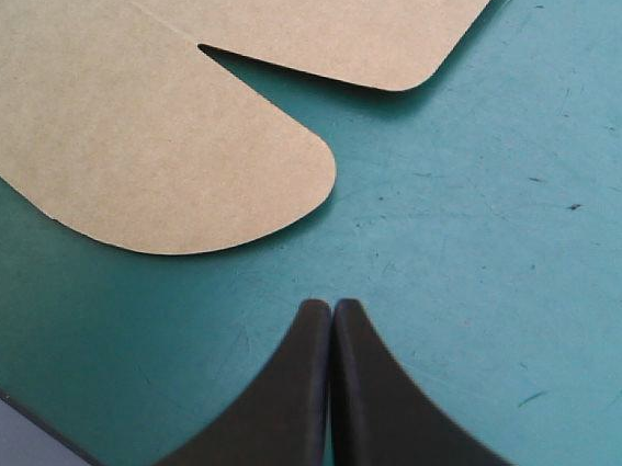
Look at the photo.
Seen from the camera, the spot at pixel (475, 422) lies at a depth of 0.20m.
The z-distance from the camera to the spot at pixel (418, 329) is 0.21m.
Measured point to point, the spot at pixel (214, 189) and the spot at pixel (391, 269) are 0.08m apart.
